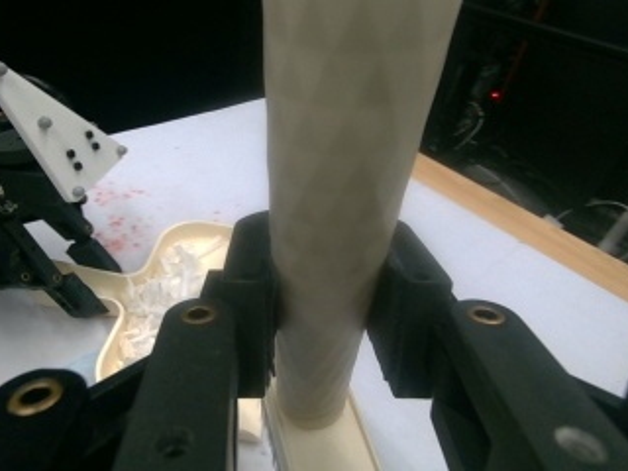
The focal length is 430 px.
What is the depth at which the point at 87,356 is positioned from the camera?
266 millimetres

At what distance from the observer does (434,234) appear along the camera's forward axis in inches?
16.97

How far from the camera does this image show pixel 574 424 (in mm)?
52

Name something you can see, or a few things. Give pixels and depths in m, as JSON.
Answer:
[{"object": "dustpan", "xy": [165, 281], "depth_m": 0.312}]

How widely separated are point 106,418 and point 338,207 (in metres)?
0.049

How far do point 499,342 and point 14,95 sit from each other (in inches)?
7.92

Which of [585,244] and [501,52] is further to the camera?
[501,52]

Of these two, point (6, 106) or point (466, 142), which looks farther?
point (466, 142)

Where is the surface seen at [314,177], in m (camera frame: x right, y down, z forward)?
(0.000, -0.009, 0.067)

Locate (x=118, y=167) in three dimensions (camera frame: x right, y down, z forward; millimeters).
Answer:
(-205, -71, 433)

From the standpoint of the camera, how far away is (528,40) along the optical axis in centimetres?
105.2

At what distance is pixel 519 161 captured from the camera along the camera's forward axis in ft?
6.133

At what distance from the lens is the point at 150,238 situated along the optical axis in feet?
1.175

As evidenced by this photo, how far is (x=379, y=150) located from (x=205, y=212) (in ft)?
1.159

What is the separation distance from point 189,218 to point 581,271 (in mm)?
393

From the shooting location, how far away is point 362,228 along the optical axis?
0.074 meters

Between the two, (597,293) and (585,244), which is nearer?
(597,293)

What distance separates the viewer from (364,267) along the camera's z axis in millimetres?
81
